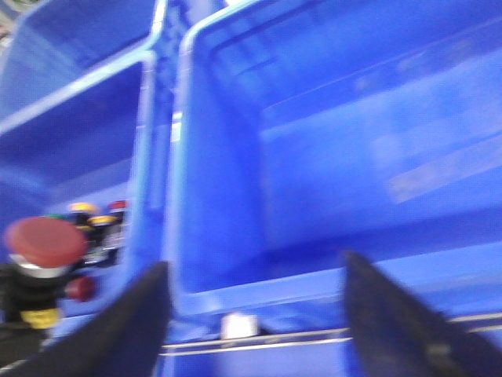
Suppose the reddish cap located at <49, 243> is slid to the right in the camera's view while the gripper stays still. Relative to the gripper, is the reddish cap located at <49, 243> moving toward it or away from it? Toward it
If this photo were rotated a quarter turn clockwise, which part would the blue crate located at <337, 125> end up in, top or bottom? Bottom
